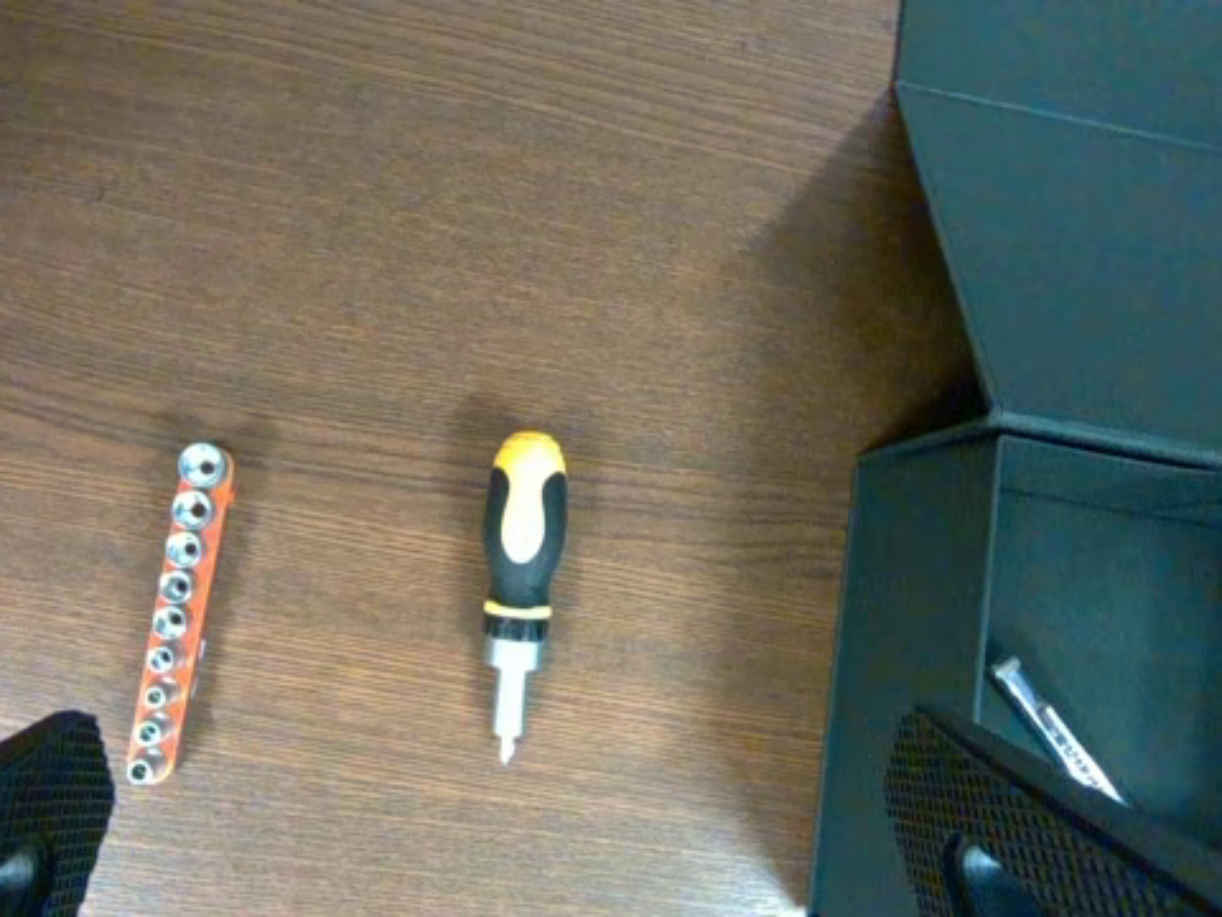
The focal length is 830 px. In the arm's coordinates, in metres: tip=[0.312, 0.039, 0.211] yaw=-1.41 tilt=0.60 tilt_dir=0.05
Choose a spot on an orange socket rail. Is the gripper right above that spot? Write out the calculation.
Orange socket rail: pixel (204, 495)
Where the gripper would land: (454, 632)
Gap right in the picture ≈ -0.089 m
Gap up in the picture ≈ 0.049 m
Picture right, in the arm's axes = (cos(yaw), sin(yaw)) = (cos(-1.41), sin(-1.41)) = (0.160, -0.987)
Picture up, in the arm's axes = (-sin(yaw), cos(yaw)) = (0.987, 0.160)
Move = gap right * picture right + gap up * picture up = -0.089 * (0.160, -0.987) + 0.049 * (0.987, 0.160) = (0.034, 0.096) m
New position = tip + move = (0.312, 0.039) + (0.034, 0.096) = (0.346, 0.135) m
Distance to move = sqrt(0.034^2 + 0.096^2) = 0.102 m
Lined up (within 0.02 m)? 0.102 >= 0.02, so no
